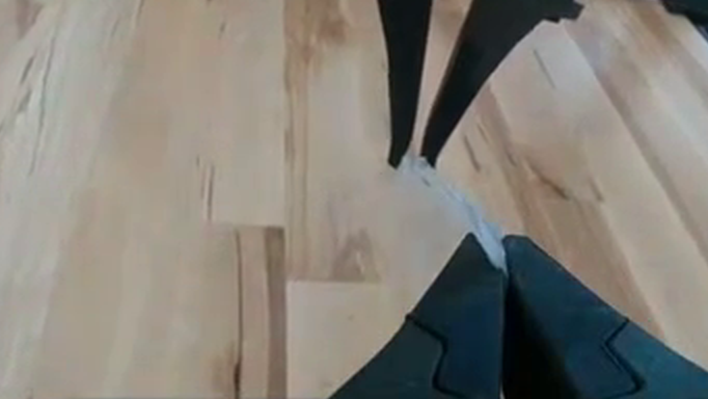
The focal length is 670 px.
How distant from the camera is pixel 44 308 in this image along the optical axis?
10.66 inches

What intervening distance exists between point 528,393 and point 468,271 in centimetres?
1.7

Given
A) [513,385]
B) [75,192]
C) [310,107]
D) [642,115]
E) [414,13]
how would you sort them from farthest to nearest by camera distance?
[642,115] > [310,107] > [75,192] > [414,13] > [513,385]

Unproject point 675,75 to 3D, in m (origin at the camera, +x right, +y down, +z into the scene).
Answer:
(0.252, -0.096, 0.495)

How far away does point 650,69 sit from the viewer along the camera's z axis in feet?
1.63

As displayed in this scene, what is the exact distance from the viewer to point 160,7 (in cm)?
44.1

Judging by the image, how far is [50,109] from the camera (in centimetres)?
35.3

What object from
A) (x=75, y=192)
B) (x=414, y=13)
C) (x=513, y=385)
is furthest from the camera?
(x=75, y=192)

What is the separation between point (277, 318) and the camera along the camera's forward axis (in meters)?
0.28

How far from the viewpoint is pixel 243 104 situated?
0.38 meters

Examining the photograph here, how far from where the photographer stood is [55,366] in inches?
10.02

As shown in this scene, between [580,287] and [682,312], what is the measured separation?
27.4cm

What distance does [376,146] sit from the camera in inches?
14.70

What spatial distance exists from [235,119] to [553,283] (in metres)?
0.30

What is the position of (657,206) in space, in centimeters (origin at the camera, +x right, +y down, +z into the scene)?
(17.6, 0.5, 37.4)

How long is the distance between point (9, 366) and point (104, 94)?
16.2cm

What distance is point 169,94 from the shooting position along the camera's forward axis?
377 mm

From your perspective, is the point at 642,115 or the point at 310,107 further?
the point at 642,115

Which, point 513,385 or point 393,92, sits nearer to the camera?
point 513,385

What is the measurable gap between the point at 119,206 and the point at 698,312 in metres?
0.28

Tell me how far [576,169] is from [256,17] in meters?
0.23

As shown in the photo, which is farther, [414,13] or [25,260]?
[25,260]

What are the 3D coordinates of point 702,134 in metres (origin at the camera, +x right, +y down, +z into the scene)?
(0.242, -0.045, 0.439)
